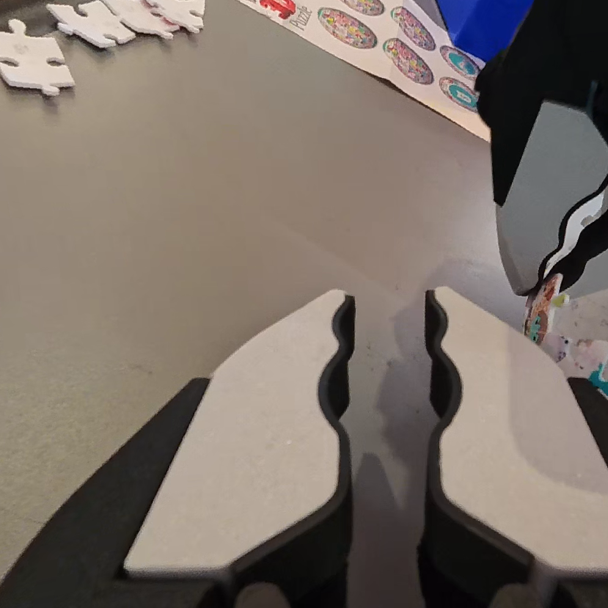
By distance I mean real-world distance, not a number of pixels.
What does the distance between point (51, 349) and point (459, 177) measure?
0.25 metres

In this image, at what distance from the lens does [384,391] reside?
7.76 inches

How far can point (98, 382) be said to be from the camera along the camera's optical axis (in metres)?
0.17

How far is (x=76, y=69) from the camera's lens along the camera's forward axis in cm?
24.2

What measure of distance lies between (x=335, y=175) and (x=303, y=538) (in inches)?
8.83

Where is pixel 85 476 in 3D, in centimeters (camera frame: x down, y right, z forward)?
(4.9, -5.8, 14.8)

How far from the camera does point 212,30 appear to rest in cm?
30.0

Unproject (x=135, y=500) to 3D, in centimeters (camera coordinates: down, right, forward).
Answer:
(2.9, -2.3, 7.5)

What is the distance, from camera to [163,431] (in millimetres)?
87

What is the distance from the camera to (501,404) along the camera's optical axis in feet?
0.27

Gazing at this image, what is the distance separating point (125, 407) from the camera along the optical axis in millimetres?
163

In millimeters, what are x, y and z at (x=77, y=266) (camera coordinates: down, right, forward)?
(-12, -74, 186)

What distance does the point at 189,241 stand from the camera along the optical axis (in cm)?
20.9

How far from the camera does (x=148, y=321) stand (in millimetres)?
182
